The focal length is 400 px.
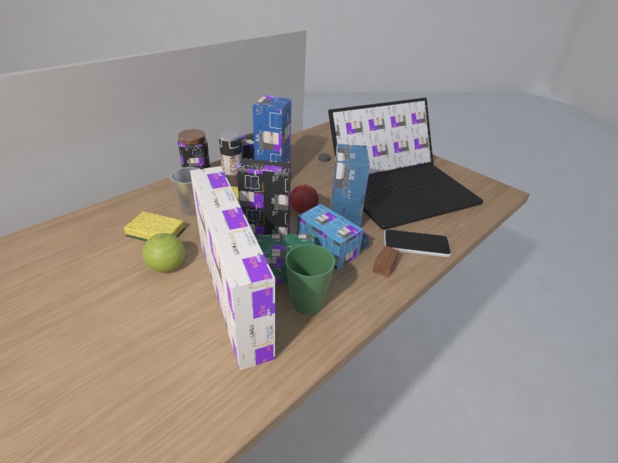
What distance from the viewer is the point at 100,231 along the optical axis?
34.46 inches

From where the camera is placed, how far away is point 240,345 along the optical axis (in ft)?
1.918

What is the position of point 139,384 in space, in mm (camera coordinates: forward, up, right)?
(594, -227, -251)

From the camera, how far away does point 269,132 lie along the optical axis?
3.127ft

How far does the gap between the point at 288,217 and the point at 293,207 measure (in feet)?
0.497

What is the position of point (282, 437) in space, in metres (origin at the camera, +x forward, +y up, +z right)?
(1.378, -0.710, -0.092)

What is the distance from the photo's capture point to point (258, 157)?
1.002 m

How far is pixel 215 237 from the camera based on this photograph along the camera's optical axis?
0.588 metres

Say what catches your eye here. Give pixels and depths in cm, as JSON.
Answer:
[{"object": "box", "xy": [332, 233], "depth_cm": 79.1}, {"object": "jar", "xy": [193, 149], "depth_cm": 97.8}]

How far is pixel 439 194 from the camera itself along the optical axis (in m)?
1.042

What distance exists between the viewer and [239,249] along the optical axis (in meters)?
0.569

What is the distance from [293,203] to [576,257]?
79.74 inches

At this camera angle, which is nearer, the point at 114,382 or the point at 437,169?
the point at 114,382

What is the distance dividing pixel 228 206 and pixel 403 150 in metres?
0.649

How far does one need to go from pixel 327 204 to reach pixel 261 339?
480 millimetres

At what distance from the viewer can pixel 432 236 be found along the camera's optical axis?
0.905 metres

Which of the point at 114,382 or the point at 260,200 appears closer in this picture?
the point at 114,382

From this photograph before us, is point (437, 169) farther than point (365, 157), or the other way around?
point (437, 169)
